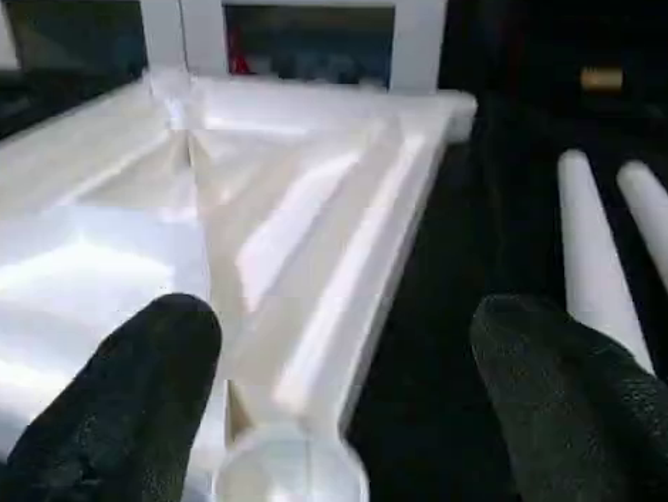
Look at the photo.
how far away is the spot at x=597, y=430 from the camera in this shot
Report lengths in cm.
7.1 centimeters
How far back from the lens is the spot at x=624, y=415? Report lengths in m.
0.069 meters
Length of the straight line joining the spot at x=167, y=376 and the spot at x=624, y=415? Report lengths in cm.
5.9 centimeters
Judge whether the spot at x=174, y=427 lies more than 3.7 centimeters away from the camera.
yes
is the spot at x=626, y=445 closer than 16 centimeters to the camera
yes
